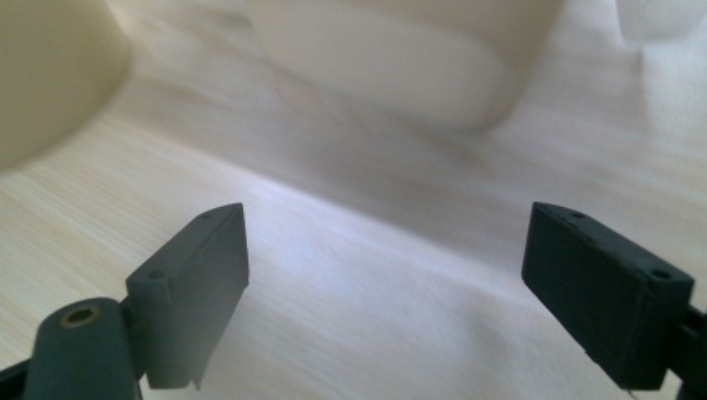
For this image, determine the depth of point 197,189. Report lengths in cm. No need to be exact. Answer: ~16 cm
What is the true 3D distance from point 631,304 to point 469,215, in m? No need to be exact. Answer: ~0.08 m
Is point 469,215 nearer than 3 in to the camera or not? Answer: nope
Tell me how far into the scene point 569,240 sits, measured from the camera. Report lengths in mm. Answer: ~82 mm
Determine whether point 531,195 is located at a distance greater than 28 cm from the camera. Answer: nope
